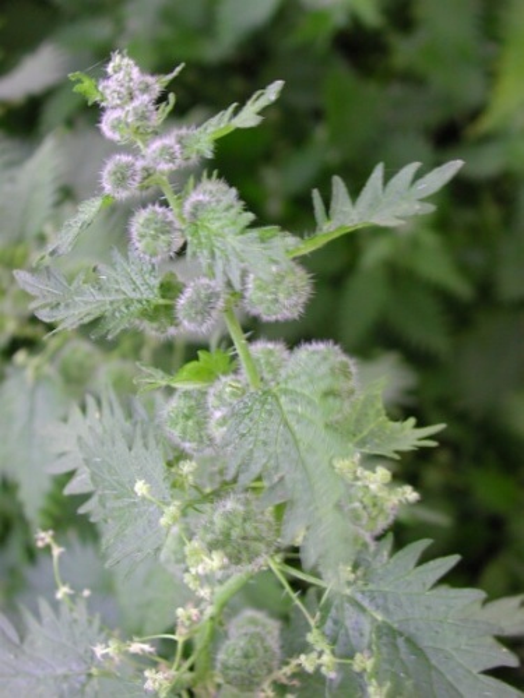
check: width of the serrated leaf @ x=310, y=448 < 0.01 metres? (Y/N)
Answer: N
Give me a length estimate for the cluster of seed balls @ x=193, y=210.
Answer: around 0.042 metres
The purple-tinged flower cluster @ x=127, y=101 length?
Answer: around 0.012 metres
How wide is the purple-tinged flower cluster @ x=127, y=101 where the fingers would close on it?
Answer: around 0.008 metres
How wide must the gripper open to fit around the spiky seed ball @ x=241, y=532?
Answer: around 0.010 metres
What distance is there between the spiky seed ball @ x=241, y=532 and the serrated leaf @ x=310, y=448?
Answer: around 0.017 metres
